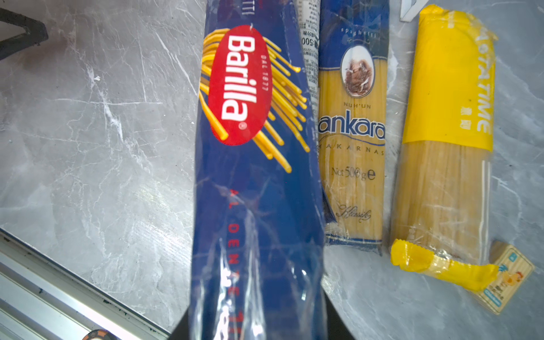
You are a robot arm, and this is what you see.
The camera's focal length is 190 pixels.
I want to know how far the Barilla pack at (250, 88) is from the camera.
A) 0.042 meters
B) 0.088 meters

B

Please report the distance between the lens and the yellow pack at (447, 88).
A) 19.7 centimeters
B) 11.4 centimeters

A

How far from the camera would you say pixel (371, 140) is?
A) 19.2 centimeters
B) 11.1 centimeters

A

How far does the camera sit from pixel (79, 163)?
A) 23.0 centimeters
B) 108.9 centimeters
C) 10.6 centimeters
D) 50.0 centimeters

A

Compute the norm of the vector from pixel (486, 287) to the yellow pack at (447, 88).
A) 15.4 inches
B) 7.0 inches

B

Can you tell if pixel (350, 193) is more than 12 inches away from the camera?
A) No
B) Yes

A

